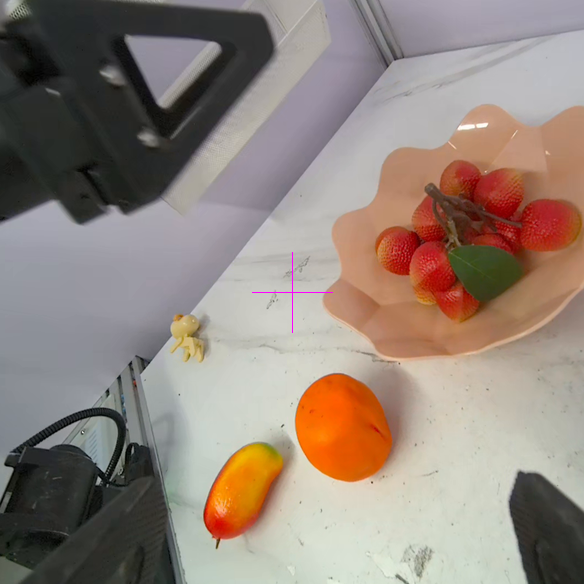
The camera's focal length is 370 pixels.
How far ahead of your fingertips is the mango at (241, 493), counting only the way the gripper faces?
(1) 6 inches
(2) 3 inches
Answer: 1
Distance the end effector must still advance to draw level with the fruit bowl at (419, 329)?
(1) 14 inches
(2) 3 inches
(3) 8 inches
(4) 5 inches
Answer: 3
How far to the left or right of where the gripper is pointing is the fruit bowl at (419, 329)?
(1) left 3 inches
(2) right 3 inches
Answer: 2
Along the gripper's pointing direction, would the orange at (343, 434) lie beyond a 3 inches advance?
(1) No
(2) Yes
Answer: 2
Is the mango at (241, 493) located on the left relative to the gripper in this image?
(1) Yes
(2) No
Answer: 1
